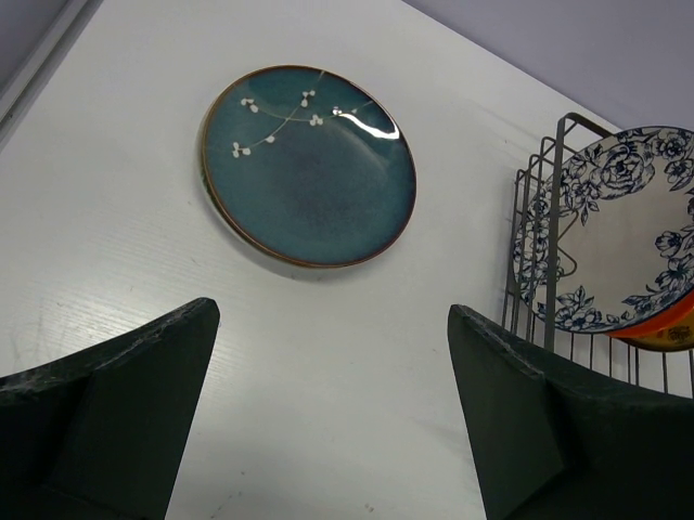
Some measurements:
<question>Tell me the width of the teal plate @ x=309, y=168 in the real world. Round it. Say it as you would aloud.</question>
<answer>eight inches</answer>
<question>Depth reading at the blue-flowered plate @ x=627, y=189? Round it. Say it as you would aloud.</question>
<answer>sixteen inches</answer>
